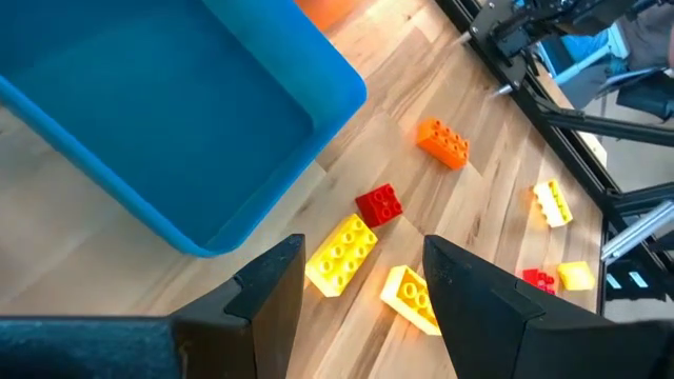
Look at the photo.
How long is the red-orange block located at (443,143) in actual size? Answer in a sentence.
That's around 0.068 meters.
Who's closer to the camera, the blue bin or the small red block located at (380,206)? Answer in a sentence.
The blue bin is nearer the lens.
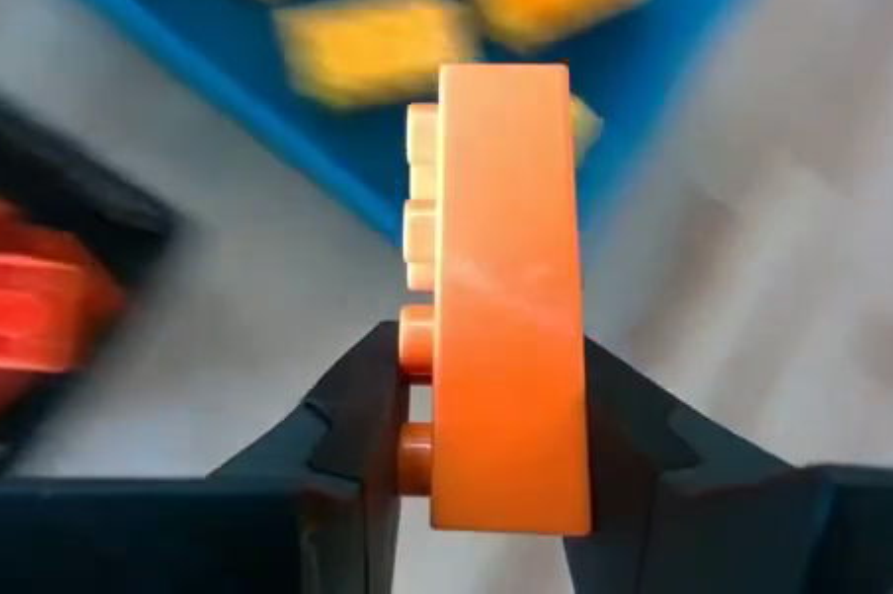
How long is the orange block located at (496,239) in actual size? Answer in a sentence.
That's around 0.064 meters.
